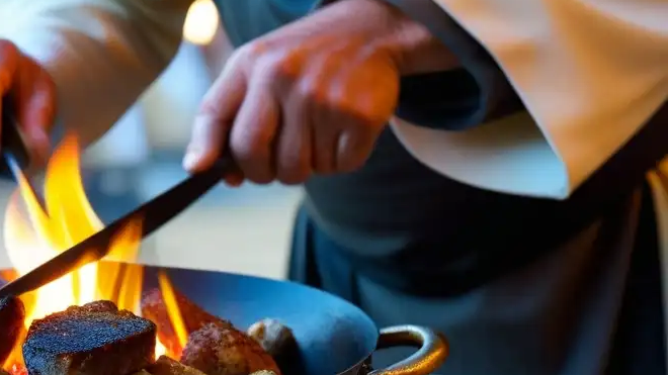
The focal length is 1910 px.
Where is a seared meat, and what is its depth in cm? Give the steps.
Pixel: (88, 349)
Edge pixels: (23, 358), (155, 339)
Apparent size = sqrt((155 - 23)**2 + (358 - 339)**2) = 133 px
Real size ~ 8.6 cm
Depth = focal length * real size / apparent size = 1910 * 8.6 / 133 = 123.5 cm
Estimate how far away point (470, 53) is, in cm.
137.6
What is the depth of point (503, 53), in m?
1.372
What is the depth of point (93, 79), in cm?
186.3
